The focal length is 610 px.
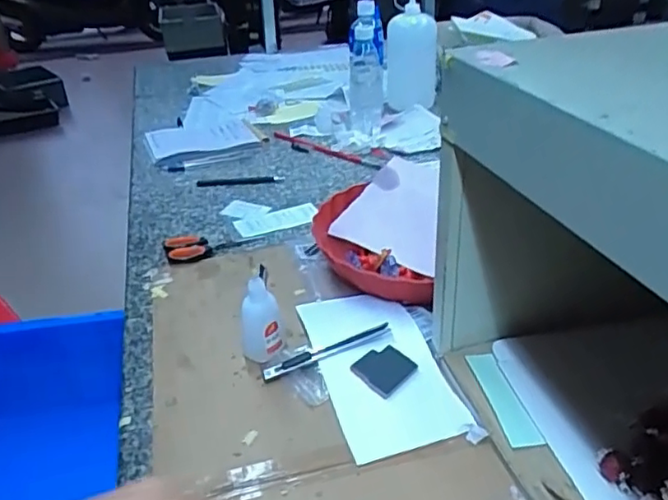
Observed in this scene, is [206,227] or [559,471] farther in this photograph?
[206,227]

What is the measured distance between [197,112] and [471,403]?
1047mm

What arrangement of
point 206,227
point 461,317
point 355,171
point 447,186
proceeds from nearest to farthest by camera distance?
point 447,186
point 461,317
point 206,227
point 355,171

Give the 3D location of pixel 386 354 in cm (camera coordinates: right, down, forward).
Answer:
(4.7, 9.5, 55.1)

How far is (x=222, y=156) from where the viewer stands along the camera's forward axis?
1054mm

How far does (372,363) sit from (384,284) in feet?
0.325

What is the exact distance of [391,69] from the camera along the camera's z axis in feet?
4.093

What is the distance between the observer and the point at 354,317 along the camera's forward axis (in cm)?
59.4

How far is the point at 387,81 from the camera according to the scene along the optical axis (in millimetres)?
1266

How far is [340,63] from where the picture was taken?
1605 millimetres

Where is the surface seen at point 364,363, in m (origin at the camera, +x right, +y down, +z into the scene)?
(0.027, 0.102, 0.543)

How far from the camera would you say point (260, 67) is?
1.664 m

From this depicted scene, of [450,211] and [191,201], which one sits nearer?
[450,211]

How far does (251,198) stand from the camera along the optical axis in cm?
90.8

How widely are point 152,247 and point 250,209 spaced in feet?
0.510

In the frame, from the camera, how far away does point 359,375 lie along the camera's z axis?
0.534 m

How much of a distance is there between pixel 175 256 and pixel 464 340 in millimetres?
376

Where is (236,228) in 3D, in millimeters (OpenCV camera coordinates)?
(-132, -30, 824)

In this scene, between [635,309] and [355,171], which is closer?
[635,309]

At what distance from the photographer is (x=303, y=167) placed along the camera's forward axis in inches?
39.84

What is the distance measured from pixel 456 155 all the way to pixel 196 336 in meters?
0.321

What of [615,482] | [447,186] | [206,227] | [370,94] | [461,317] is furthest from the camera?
[370,94]

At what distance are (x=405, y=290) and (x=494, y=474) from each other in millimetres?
207
